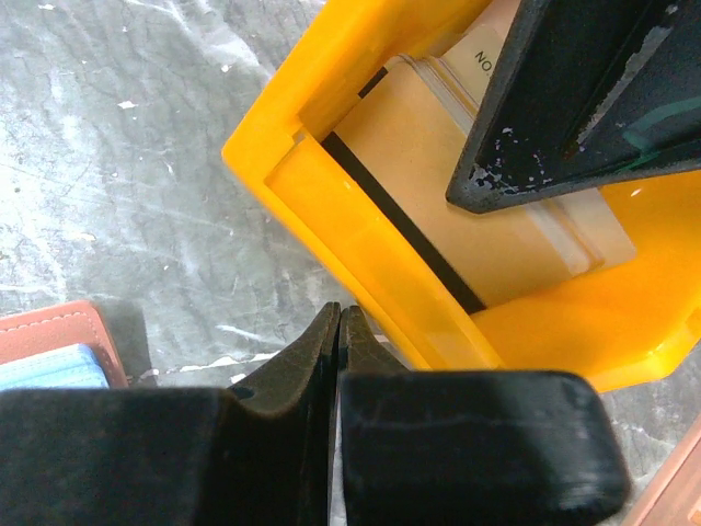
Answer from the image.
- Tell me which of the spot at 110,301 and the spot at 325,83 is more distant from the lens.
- The spot at 110,301.
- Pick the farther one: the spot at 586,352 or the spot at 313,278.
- The spot at 313,278.
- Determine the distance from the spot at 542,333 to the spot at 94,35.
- 17.9 centimetres.
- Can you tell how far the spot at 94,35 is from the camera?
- 14.4 centimetres.
